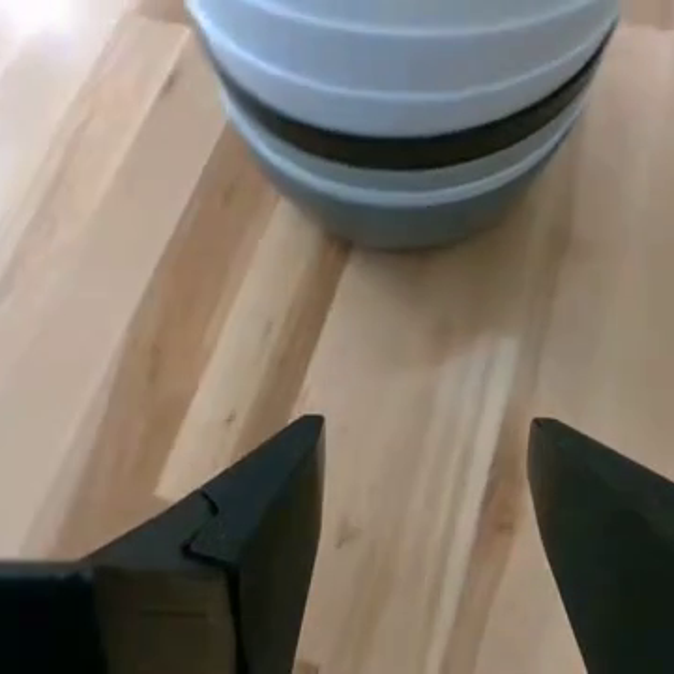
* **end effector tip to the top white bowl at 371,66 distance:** 11 cm
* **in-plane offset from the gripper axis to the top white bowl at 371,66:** left 1 cm, up 7 cm
